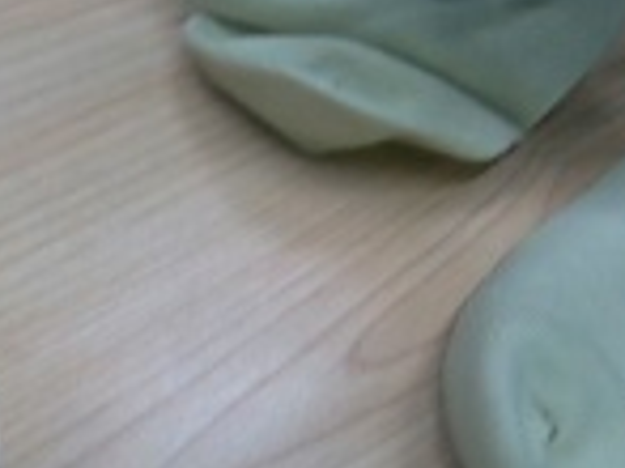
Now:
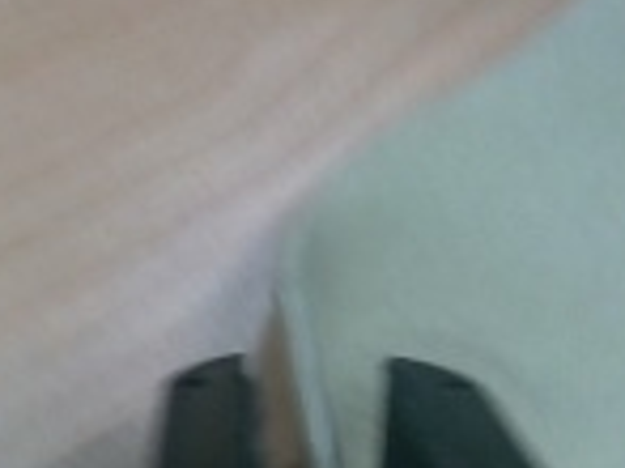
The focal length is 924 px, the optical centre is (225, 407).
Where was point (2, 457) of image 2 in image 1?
out of view
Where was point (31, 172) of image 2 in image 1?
out of view
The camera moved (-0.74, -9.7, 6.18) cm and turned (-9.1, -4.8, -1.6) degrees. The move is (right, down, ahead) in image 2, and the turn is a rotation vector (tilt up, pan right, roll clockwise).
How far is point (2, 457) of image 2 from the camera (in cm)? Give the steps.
Match in image 1: out of view, so can't triangulate
Depth by eye ≈ 11.5 cm
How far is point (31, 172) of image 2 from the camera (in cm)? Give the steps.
Match in image 1: out of view, so can't triangulate
Depth by eye ≈ 13.5 cm
